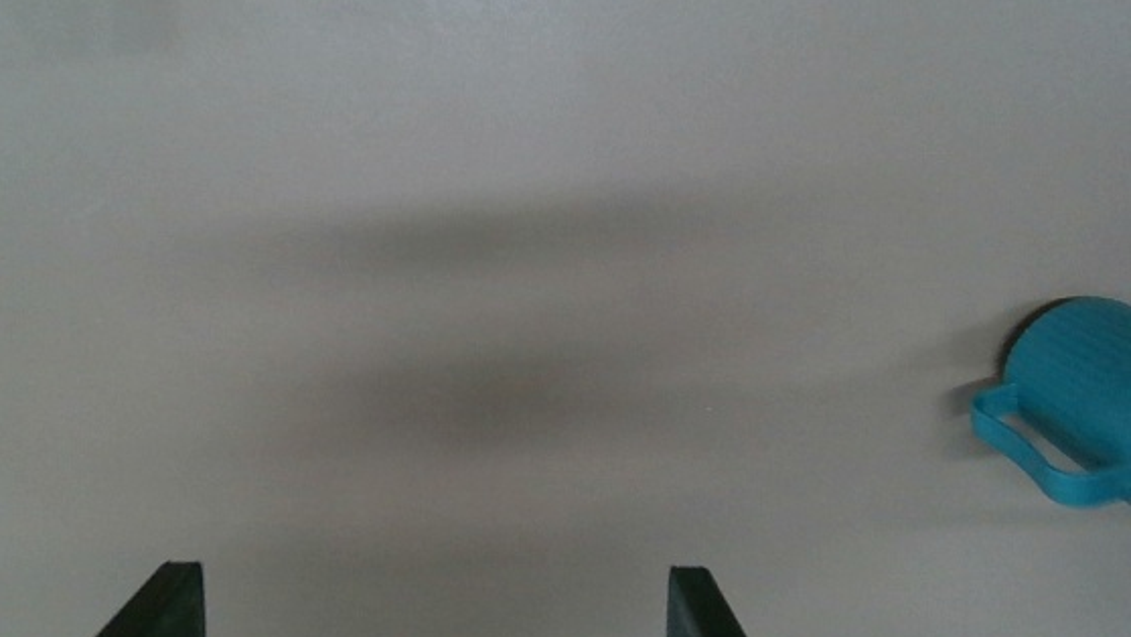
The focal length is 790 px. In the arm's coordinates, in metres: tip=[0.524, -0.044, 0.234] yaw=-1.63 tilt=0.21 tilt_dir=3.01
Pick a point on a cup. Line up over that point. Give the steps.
Cup: pixel (1075, 398)
Going straight down, the gripper lands at: (474, 267)
Error right in the picture ≈ 0.274 m
Error up in the picture ≈ -0.051 m
Picture right, in the arm's axes = (cos(yaw), sin(yaw)) = (cos(-1.63), sin(-1.63)) = (-0.059, -0.998)
Picture up, in the arm's axes = (-sin(yaw), cos(yaw)) = (0.998, -0.059)
Move = error right × picture right + error up × picture up = 0.274 × (-0.059, -0.998) + (-0.051) × (0.998, -0.059) = (-0.067, -0.270) m
Goal = tip + move = (0.524, -0.044) + (-0.067, -0.270) = (0.457, -0.314) m
Distance to move = √((-0.067)² + (-0.270)²) = 0.278 m
Lined up before the move (within 0.02 m)? 0.278 ≥ 0.02, so no
